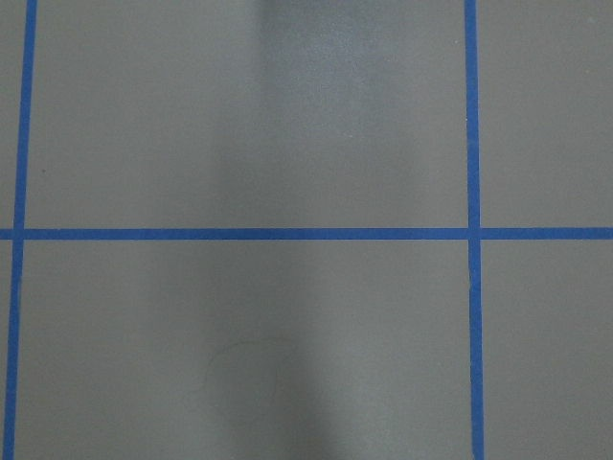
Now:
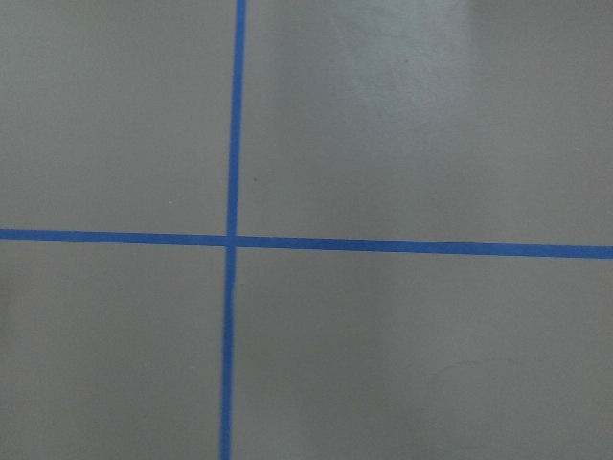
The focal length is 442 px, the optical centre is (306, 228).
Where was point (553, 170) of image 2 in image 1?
[214, 135]
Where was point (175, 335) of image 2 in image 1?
out of view
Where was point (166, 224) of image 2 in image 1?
out of view
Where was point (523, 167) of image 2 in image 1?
[188, 132]
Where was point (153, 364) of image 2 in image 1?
out of view
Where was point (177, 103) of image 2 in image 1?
out of view
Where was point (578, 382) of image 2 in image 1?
[230, 333]
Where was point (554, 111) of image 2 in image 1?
[217, 79]
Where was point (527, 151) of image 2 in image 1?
[192, 118]
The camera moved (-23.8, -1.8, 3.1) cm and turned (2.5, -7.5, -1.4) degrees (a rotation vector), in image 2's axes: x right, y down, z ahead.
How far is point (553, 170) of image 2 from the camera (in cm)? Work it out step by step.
Match in image 1: (214, 135)
Lens distortion: small
Without the rotation = (214, 135) rotated by (-2.5, 7.5, 1.4) degrees = (276, 155)
Disparity in x = 276 - 553 = -277 px
Pixels from centre = 276 - 306 = -30 px
Depth = (focal length * move right - pixels from centre * move ahead) / disparity = (442 * (-23.8) - (-30) * 3.1) / (-277) = (-10519.6 - (-93)) / (-277) = -10426.6 / (-277) = 37.6 cm
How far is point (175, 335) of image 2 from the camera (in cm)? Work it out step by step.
Match in image 1: out of view, so can't triangulate
Depth by eye: about 41.6 cm
